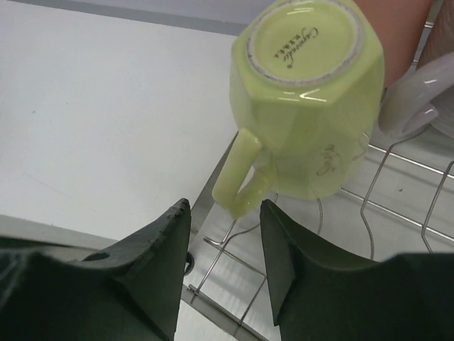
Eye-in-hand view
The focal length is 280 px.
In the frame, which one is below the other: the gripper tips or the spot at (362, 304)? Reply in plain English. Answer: The spot at (362, 304) appears below the gripper tips in the frame.
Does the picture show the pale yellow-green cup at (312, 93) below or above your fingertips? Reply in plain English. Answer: The pale yellow-green cup at (312, 93) appears above the fingertips in the picture.
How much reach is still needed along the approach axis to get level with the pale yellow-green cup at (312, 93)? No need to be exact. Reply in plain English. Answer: Around 1 cm forward.
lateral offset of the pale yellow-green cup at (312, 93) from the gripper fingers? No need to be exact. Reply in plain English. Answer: 3 cm right, approximately.
